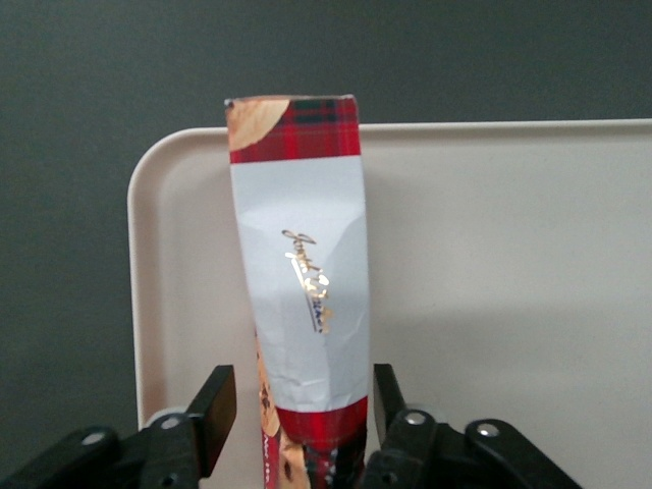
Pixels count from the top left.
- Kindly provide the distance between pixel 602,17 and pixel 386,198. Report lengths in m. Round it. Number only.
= 0.15
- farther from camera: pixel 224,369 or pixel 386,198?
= pixel 386,198
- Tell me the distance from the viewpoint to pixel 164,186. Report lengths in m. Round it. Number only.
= 0.19
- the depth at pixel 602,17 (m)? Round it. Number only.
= 0.20
